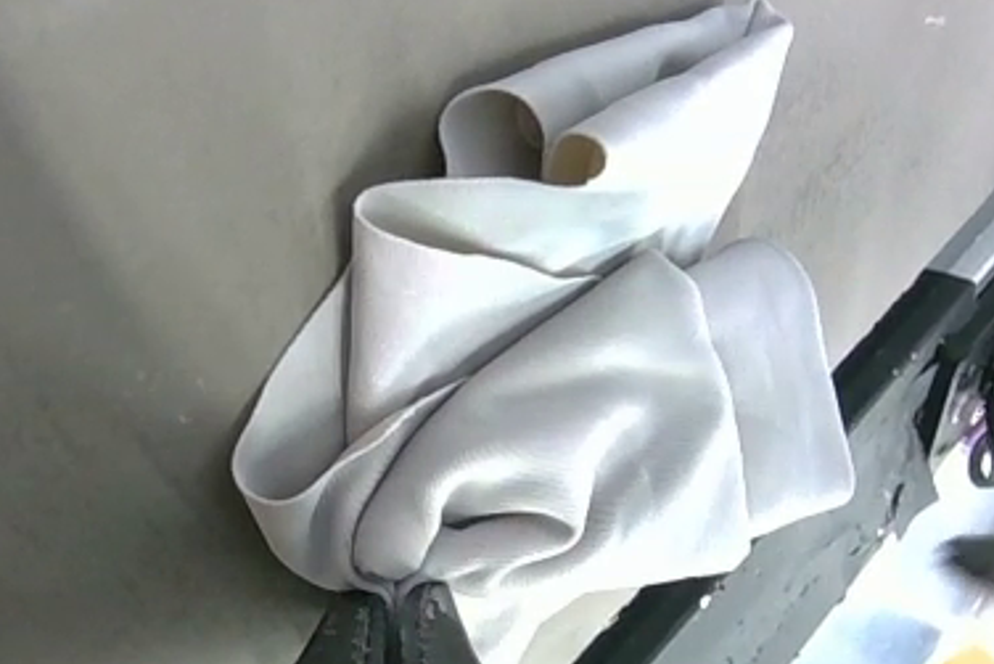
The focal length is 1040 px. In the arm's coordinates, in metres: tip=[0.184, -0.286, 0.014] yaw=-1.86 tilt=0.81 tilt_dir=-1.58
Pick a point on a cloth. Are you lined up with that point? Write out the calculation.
Cloth: at (540, 406)
Going straight down, the gripper lands at: (366, 586)
Offset right in the image: about 0.018 m
Offset up in the image: about 0.030 m
Image right, in the arm's axes = (cos(yaw), sin(yaw)) = (cos(-1.86), sin(-1.86)) = (-0.285, -0.958)
Image up, in the arm's axes = (-sin(yaw), cos(yaw)) = (0.958, -0.285)
Move = offset right * image right + offset up * image up = 0.018 * (-0.285, -0.958) + 0.030 * (0.958, -0.285) = (0.024, -0.026) m
Target = tip + move = (0.184, -0.286) + (0.024, -0.026) = (0.208, -0.312) m
Distance to move = sqrt(0.024^2 + (-0.026)^2) = 0.035 m
Lined up (within 0.02 m)? 0.035 >= 0.02, so no
